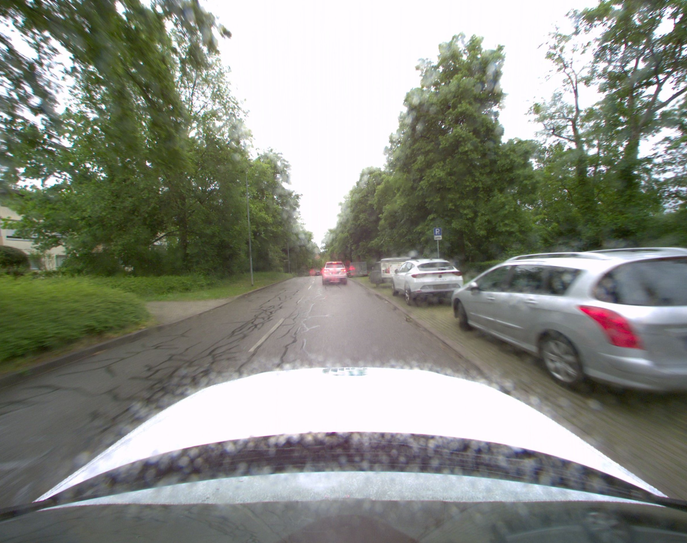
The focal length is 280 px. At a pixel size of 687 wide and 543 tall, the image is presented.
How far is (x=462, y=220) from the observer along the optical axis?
15873mm

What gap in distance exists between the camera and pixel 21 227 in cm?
1724

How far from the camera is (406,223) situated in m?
18.4

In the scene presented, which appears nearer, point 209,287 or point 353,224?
point 209,287

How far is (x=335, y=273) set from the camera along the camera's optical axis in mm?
19520

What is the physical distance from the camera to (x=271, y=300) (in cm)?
1232

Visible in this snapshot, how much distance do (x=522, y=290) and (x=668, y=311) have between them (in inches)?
56.2

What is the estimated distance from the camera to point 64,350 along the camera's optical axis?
5537mm

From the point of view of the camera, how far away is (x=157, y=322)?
8.14 m

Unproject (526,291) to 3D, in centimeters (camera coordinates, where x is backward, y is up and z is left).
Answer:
(-396, -27, -254)

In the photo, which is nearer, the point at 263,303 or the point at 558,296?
the point at 558,296

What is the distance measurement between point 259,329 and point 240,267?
65.7ft

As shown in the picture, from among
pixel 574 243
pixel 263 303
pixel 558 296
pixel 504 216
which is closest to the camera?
pixel 558 296

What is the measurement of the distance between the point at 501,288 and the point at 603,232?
822 inches

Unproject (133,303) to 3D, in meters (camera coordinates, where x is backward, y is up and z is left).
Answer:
(-8.16, -0.92, 6.14)

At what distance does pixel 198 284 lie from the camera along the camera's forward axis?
52.9 feet

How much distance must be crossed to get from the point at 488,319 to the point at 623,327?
219 cm

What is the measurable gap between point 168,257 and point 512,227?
19.2 metres

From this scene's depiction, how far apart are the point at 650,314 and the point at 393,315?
220 inches

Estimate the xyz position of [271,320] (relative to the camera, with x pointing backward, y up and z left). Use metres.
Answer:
(-7.76, -1.32, 1.98)

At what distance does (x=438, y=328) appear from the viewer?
6.20m

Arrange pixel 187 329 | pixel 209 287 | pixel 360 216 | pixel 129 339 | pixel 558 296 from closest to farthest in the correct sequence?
1. pixel 558 296
2. pixel 129 339
3. pixel 187 329
4. pixel 209 287
5. pixel 360 216

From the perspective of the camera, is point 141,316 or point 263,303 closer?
point 141,316
